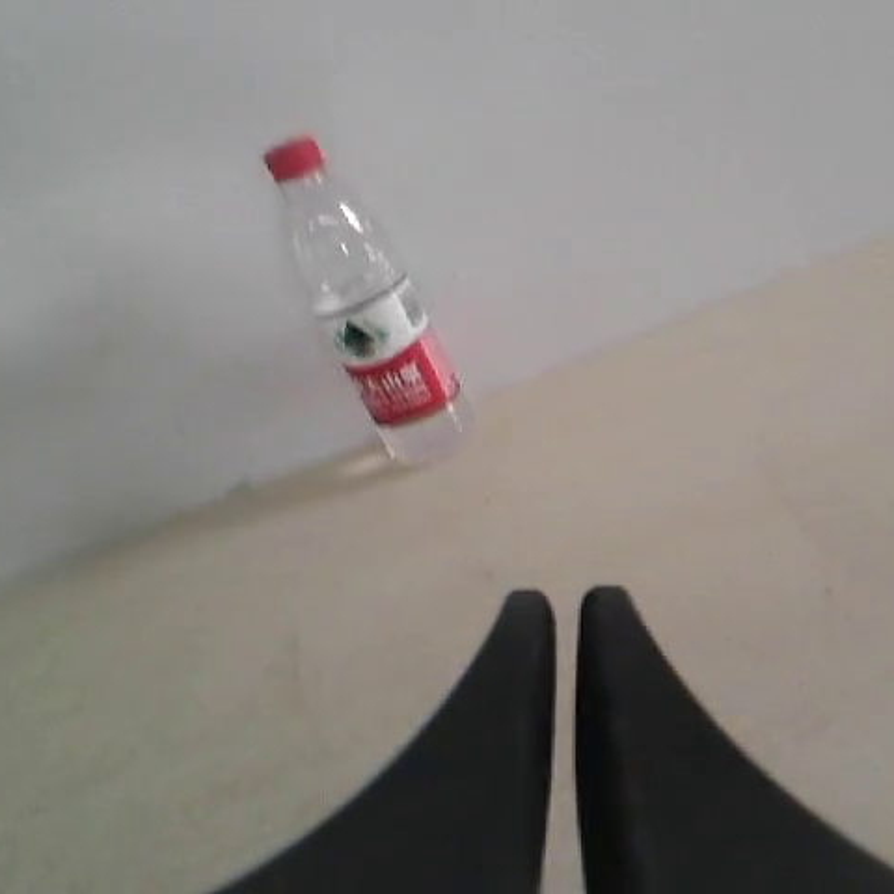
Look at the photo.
A gripper closing on the bottle needs an opening of about 2.4 inches.
